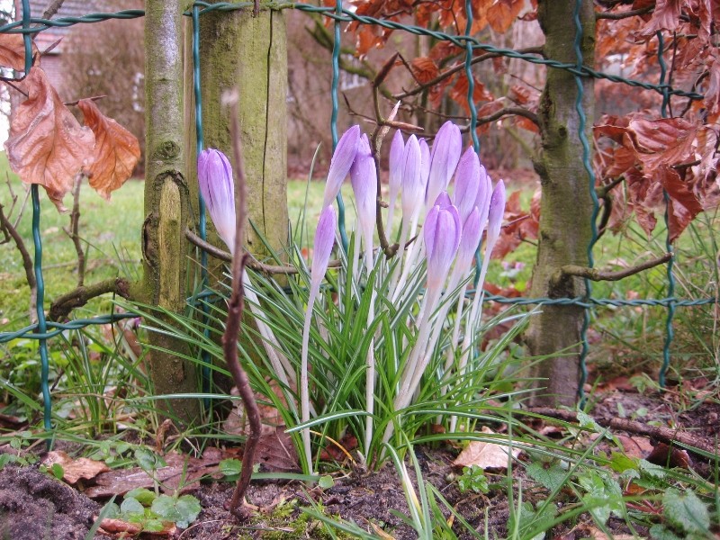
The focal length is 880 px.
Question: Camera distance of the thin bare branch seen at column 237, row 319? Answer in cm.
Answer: 21.4 cm

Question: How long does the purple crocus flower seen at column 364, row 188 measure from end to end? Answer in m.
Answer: 0.038 m

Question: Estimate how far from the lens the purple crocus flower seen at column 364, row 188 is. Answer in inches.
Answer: 11.4 in

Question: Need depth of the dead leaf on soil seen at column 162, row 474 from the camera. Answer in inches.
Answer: 12.1 in

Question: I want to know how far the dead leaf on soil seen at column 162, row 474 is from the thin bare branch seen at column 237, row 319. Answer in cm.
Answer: 11.7 cm

